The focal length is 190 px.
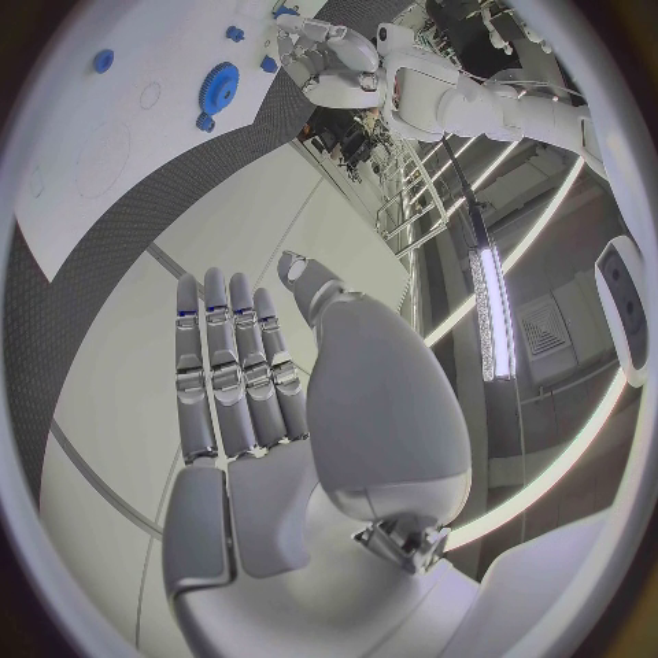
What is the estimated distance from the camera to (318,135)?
1.527 meters

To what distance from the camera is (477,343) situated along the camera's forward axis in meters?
1.773

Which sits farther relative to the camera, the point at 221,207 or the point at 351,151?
the point at 351,151

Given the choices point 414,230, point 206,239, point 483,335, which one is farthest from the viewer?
point 414,230

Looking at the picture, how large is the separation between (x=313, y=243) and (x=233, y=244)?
0.550m

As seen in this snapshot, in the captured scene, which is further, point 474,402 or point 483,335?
point 474,402

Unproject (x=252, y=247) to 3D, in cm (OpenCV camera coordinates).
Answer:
(-46.6, -43.6, 113.6)

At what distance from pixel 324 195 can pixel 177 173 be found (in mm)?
1282

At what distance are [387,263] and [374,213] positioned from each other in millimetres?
1607

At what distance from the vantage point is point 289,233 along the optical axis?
1.214 m

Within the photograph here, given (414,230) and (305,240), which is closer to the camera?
(305,240)

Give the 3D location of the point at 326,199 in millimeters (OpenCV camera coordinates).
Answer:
(29, -804, 1302)

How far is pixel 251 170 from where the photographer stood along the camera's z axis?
1103 millimetres

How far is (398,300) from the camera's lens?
1.545 m

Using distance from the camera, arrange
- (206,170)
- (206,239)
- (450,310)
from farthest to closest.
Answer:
(450,310)
(206,239)
(206,170)

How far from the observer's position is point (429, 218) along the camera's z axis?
2809 millimetres

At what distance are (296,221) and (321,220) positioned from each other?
0.189 meters

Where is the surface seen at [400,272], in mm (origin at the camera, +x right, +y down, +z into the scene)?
(703, -414, 1562)

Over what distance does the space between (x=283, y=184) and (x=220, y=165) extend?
104.1cm

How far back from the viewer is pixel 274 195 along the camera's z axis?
117.1cm

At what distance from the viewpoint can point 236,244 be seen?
1096 millimetres

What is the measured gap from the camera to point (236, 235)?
3.588ft

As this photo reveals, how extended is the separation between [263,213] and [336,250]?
0.568 m
